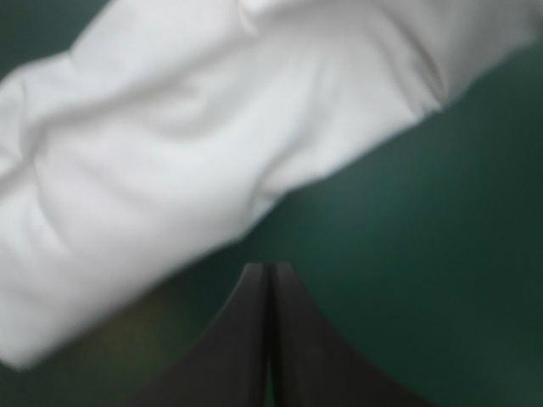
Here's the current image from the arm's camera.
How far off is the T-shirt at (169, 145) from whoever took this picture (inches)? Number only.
8.8
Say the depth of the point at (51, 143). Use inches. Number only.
8.7
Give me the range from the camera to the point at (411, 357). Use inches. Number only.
9.7
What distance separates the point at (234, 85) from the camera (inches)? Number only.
8.9
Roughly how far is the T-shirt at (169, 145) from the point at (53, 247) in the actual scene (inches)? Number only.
3.2
